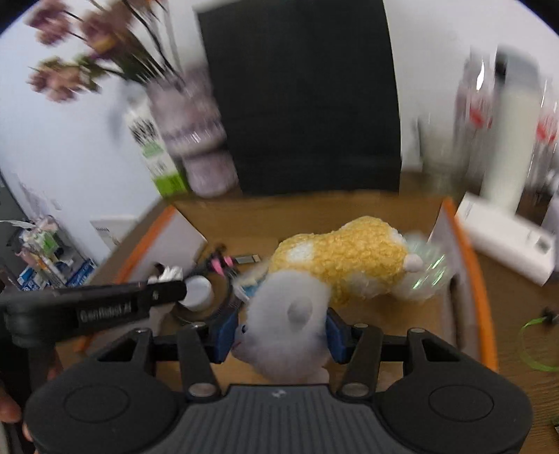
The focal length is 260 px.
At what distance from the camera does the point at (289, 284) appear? approximately 5.4 inches
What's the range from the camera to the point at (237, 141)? approximately 14.5 inches
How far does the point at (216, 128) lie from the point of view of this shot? approximately 15.0 inches
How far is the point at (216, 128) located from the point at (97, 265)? approximately 61.4 inches
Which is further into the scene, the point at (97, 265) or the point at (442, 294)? the point at (97, 265)
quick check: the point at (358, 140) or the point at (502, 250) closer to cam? the point at (502, 250)
